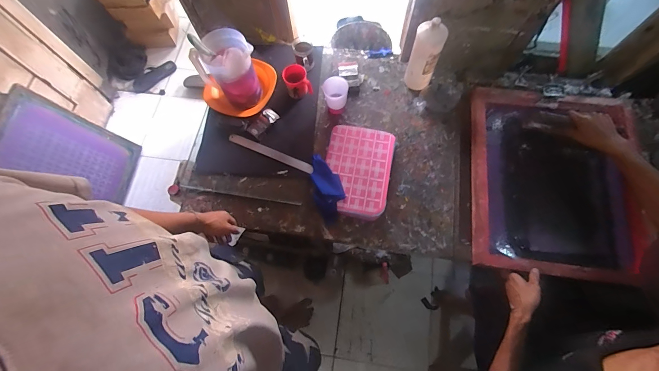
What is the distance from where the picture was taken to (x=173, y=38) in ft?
7.037

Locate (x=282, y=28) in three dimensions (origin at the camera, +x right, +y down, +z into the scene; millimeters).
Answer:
(-173, -572, 1125)

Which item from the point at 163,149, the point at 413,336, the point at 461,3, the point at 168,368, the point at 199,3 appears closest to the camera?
the point at 168,368

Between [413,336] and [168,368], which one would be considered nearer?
[168,368]

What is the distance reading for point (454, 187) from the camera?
3.084ft

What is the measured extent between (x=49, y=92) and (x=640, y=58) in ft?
8.482

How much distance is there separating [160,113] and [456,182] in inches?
74.26

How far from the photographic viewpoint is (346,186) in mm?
928

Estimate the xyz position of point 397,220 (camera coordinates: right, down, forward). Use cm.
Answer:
(19.8, 10.3, 90.6)

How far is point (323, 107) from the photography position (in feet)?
3.423

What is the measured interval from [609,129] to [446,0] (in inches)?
22.45

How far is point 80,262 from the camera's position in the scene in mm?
218

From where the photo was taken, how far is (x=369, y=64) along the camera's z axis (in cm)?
109.6

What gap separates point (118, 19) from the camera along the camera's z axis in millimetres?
2013

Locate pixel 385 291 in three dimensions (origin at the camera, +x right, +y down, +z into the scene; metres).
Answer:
(0.260, 0.498, 1.449)

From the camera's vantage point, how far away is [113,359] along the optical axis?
0.188 metres

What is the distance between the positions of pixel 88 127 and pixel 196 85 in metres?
0.642

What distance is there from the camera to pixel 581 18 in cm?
105.6

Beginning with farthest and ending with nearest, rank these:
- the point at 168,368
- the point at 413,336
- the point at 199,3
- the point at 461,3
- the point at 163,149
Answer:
the point at 163,149
the point at 413,336
the point at 199,3
the point at 461,3
the point at 168,368

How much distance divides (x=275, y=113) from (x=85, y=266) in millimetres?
867

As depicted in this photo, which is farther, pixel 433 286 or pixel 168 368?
pixel 433 286

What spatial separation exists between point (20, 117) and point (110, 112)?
0.647 meters

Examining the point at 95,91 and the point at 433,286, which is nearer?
the point at 433,286
